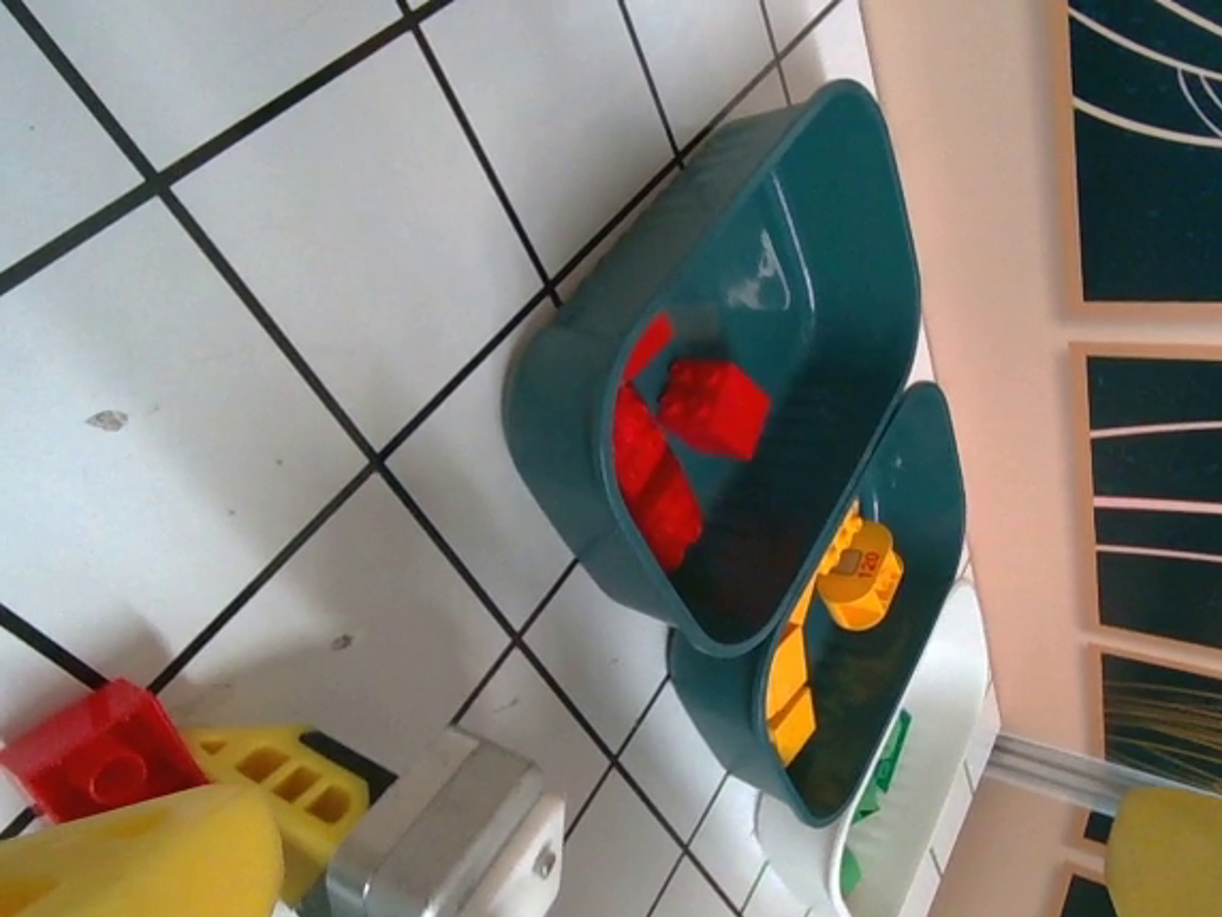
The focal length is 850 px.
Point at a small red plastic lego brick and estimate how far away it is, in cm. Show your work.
Location: (714, 407)
Endpoints: (666, 391), (764, 421)
Apparent span = √((764 − 666)² + (421 − 391)²) = 102 px
Real span ≈ 4.9 cm
Depth = focal length × real span ÷ apparent span = 850 × 4.9 ÷ 102 = 40.8 cm
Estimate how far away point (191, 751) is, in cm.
22.9
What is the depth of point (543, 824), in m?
0.17
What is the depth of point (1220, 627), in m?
0.69
